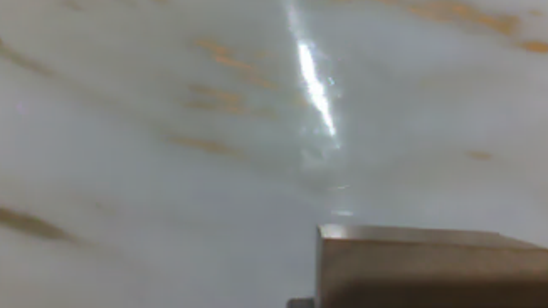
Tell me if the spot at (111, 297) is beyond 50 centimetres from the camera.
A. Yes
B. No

B. No

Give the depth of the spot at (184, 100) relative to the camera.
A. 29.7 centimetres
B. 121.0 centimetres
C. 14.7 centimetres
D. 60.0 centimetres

A. 29.7 centimetres

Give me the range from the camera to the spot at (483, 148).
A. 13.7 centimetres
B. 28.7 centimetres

B. 28.7 centimetres

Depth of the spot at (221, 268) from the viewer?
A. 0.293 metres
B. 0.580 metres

A. 0.293 metres

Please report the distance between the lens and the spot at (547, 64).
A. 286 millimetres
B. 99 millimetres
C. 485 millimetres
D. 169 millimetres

A. 286 millimetres

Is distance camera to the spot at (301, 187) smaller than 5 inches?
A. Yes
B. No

B. No

